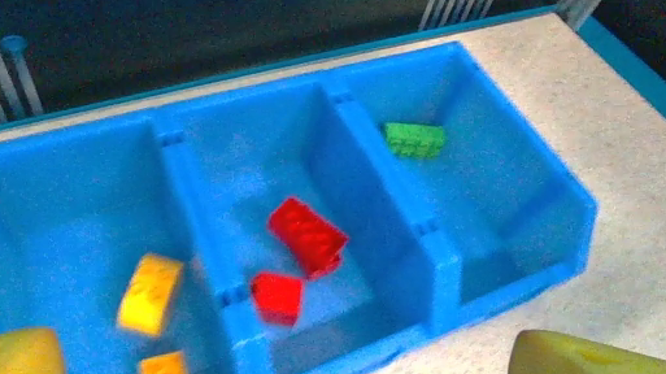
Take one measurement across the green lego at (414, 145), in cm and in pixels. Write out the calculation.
True size ≈ 3.8 cm
Edge pixels: (414, 124), (414, 159)
Size in the image = 159 - 124 = 35 px
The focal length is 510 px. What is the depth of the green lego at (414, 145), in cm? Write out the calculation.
Distance = focal length · true size / size in the image = 510 · 3.8 / 35 = 55.4 cm
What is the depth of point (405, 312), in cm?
41.2
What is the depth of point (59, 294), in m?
0.422
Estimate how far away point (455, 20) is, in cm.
71.9
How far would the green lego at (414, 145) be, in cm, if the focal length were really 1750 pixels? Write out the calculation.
Distance = focal length · true size / size in the image = 1750 · 3.8 / 35 = 190.0 cm
